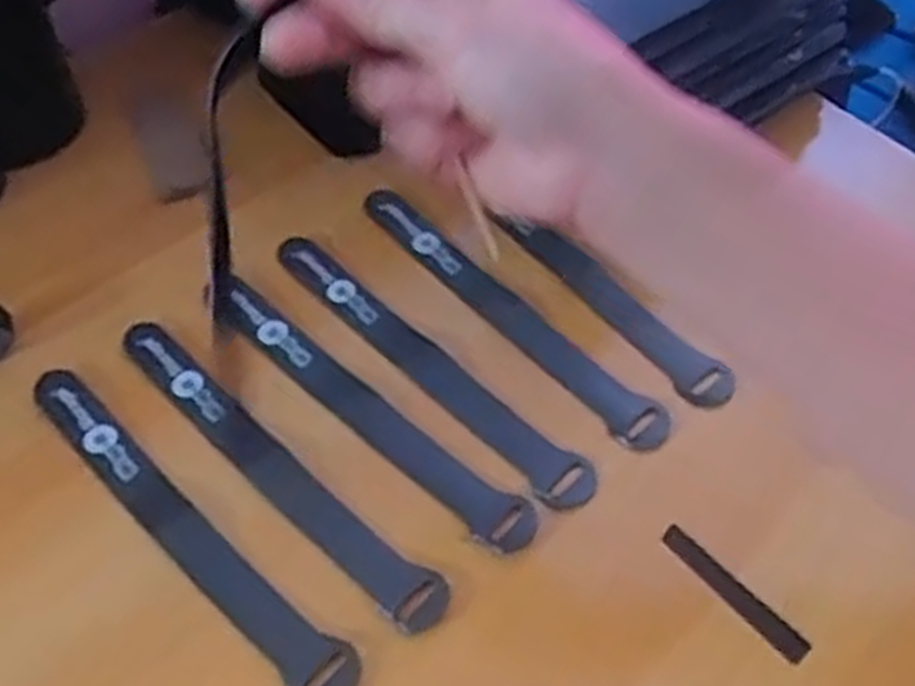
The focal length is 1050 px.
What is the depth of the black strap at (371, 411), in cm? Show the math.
Edge pixels: (227, 309), (529, 541)
Actual size ≈ 16.6 cm
Size in the image = √((529 - 227)² + (541 - 309)²) = 381 px
Distance from the camera = focal length × actual size / size in the image = 1050 × 16.6 / 381 = 45.7 cm
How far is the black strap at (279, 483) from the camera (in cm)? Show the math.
Edge pixels: (133, 325), (439, 620)
Actual size ≈ 17.8 cm
Size in the image = √((439 - 133)² + (620 - 325)²) = 425 px
Distance from the camera = focal length × actual size / size in the image = 1050 × 17.8 / 425 = 44.0 cm
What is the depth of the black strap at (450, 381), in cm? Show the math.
Edge pixels: (278, 250), (589, 500)
Actual size ≈ 18.2 cm
Size in the image = √((589 - 278)² + (500 - 250)²) = 399 px
Distance from the camera = focal length × actual size / size in the image = 1050 × 18.2 / 399 = 47.9 cm
